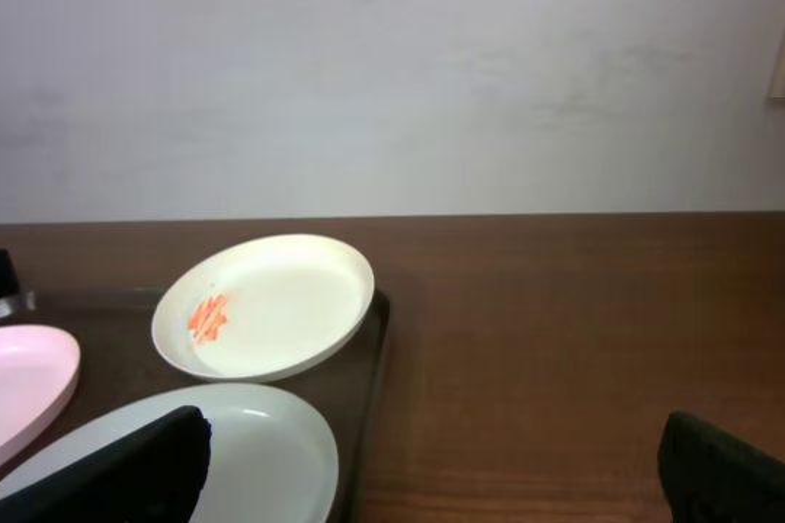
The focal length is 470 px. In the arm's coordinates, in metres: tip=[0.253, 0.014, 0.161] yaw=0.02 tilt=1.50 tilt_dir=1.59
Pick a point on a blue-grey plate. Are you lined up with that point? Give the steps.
Blue-grey plate: pixel (247, 458)
Spot straight below the gripper: below the picture
Offset right in the picture ≈ -0.126 m
Offset up in the picture ≈ 0.134 m
Picture right, in the arm's axes = (cos(yaw), sin(yaw)) = (cos(0.02), sin(0.02)) = (1.000, 0.020)
Picture up, in the arm's axes = (-sin(yaw), cos(yaw)) = (-0.020, 1.000)
Move = offset right × picture right + offset up × picture up = -0.126 × (1.000, 0.020) + 0.134 × (-0.020, 1.000) = (-0.129, 0.131) m
New position = tip + move = (0.253, 0.014) + (-0.129, 0.131) = (0.124, 0.145) m
Distance to move = √((-0.129)² + 0.131²) = 0.184 m
Lined up (within 0.02 m)? 0.184 ≥ 0.02, so no
